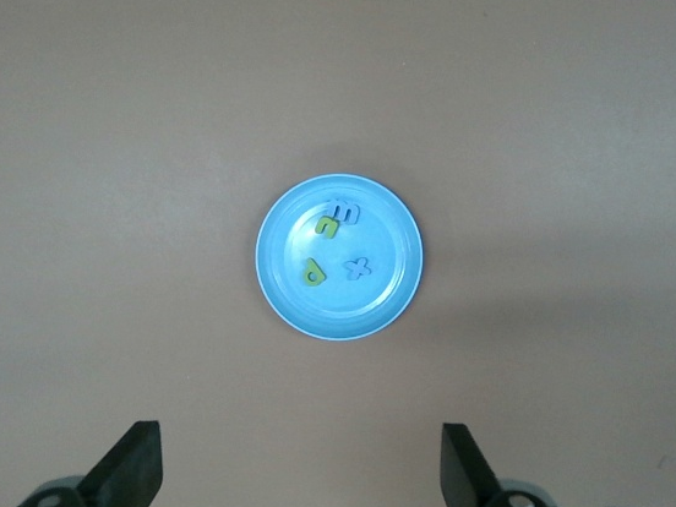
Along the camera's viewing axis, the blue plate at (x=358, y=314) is 58.7 centimetres out.
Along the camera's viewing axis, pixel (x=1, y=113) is 59.0 centimetres out.
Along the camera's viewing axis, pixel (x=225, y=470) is 61.7 centimetres out.
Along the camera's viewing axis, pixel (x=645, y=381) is 59.8 centimetres out.
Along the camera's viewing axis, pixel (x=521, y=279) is 59.2 centimetres out.
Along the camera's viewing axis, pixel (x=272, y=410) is 61.0 centimetres out.
